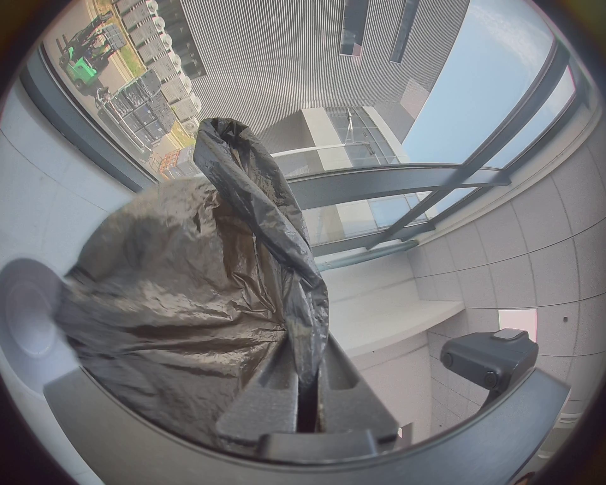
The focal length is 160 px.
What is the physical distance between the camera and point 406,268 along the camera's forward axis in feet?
10.272

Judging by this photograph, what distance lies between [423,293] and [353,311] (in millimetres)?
1472

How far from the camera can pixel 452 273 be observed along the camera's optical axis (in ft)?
6.434

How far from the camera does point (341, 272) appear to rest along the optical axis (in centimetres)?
322.1

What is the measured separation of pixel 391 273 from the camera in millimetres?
3132

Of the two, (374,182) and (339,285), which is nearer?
(374,182)

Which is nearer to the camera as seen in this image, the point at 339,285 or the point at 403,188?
the point at 403,188

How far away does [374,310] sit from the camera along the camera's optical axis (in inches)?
115.06

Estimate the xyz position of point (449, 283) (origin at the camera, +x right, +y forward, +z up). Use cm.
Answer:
(233.5, 201.8, -64.1)

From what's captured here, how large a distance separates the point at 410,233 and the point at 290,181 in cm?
238.9

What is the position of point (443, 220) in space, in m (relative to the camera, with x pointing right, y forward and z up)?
(2.164, 2.037, 0.344)

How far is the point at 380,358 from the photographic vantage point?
9.132 feet

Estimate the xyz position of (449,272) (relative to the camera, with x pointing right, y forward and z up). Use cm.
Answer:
(230.3, 201.8, -46.0)

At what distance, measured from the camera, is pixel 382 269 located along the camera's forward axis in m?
3.180

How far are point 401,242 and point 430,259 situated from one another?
61.9cm

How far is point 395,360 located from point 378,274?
196.5 cm

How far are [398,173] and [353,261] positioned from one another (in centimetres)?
223.7

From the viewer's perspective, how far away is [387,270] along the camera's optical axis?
3.166 meters

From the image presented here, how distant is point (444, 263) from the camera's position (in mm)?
2136

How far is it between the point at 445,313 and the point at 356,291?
1.670 meters
